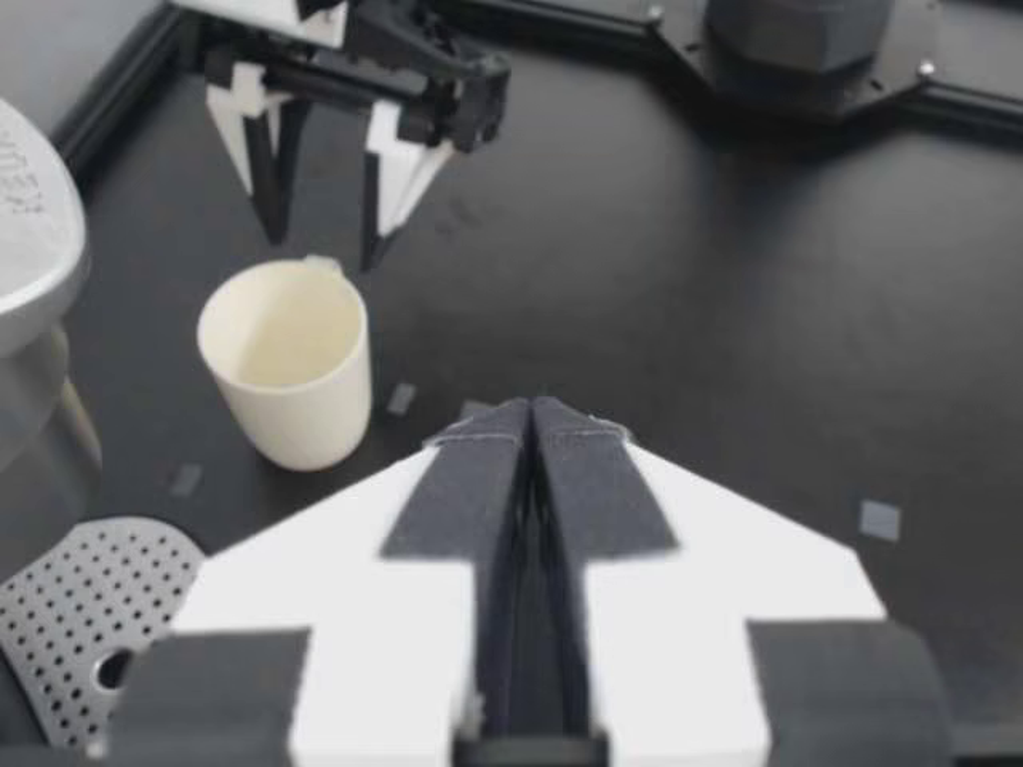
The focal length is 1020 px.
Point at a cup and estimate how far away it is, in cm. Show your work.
Location: (285, 326)
Edges: (250, 269), (349, 453)
Size in pixels = sqrt((349 - 250)^2 + (453 - 269)^2) = 209 px
Actual size ≈ 10.2 cm
Distance = focal length * actual size / size in pixels = 1020 * 10.2 / 209 = 49.8 cm
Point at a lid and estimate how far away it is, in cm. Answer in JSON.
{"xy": [43, 262], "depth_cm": 22.4}
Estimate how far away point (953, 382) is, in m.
0.544
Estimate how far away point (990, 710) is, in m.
0.448
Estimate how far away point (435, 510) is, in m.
0.080
